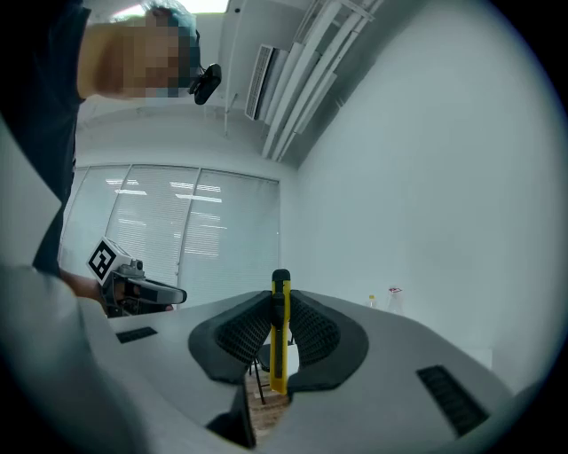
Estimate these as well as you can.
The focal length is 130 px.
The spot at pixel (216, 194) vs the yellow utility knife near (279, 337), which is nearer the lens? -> That would be the yellow utility knife near (279, 337).
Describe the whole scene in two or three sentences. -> A wide fisheye view looks out over a pair of dark, ribbed gripper jaws with a slim yellow and black object between them. On the left, a person with a blurred face and something dark on their head is beside another handheld device with a black-and-white marker cube. Behind them is a pale room with white walls, large windows with blinds, and pipes near the ceiling.
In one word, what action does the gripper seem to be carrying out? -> Grasping
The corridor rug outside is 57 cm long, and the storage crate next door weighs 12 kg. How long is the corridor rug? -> 57 cm
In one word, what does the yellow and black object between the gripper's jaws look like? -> Knife
